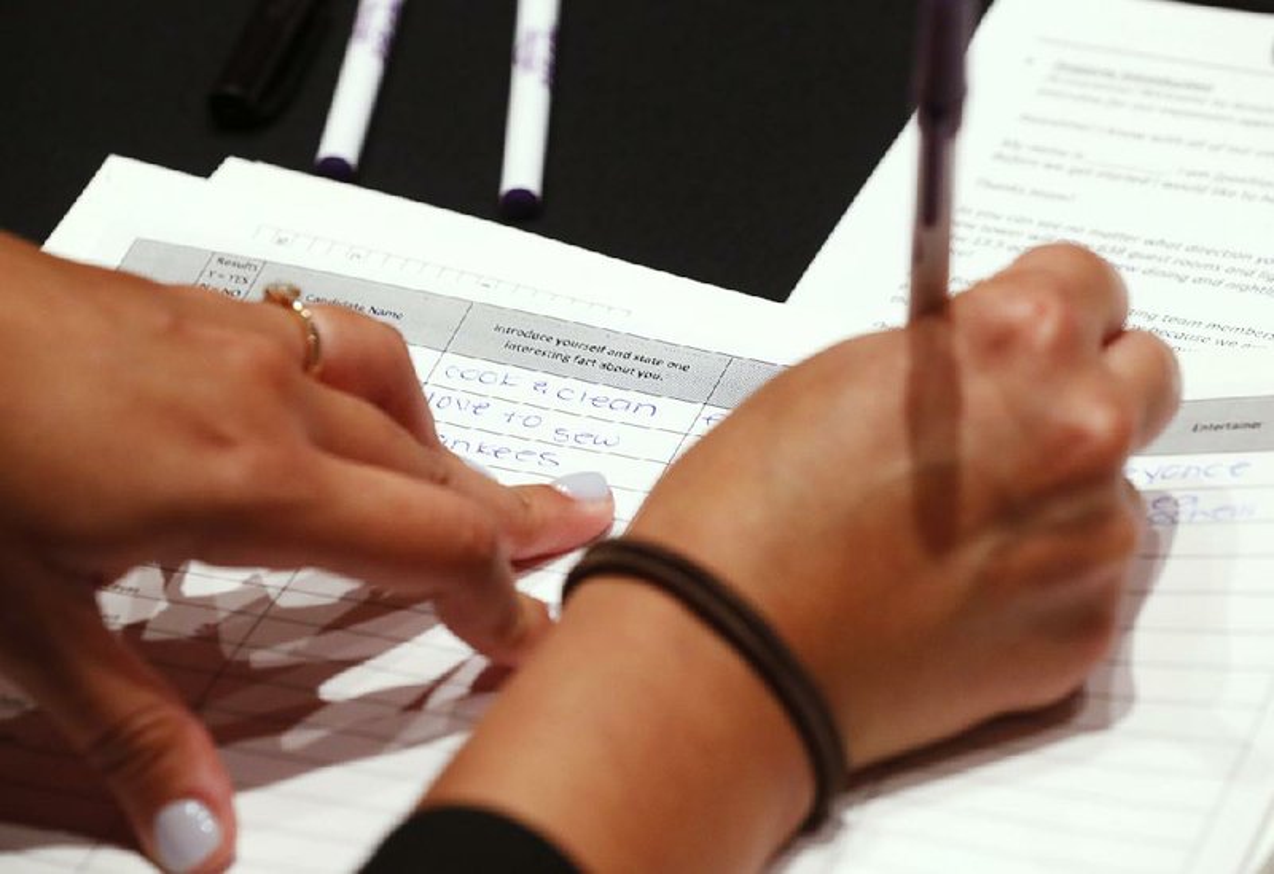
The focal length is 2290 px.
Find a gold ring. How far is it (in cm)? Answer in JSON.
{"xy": [304, 316], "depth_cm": 44.6}
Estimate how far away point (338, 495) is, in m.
0.399
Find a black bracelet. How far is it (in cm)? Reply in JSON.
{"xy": [744, 643], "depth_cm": 38.5}
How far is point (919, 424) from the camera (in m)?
0.395
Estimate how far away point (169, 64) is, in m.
0.619
